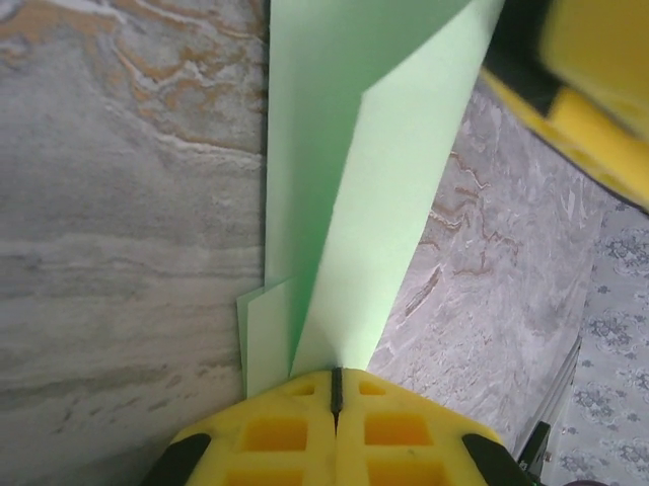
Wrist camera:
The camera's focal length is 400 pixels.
The spot at 335,128 is at a depth of 6.8 centimeters.
The Euclidean distance from the spot at 351,405 to the spot at 354,326 measures 2.2 centimeters.
In this image, the depth of the spot at 185,267 is roughly 6.2 centimeters.
